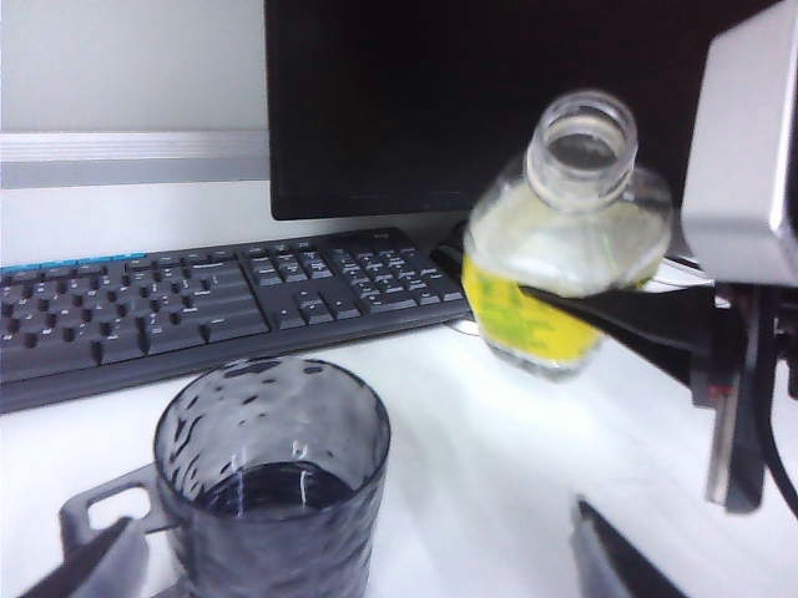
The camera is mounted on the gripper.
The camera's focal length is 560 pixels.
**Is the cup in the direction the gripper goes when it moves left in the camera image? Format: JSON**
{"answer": "yes"}

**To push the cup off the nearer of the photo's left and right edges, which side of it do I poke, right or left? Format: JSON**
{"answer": "right"}

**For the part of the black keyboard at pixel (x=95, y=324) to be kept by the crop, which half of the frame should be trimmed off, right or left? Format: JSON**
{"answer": "right"}

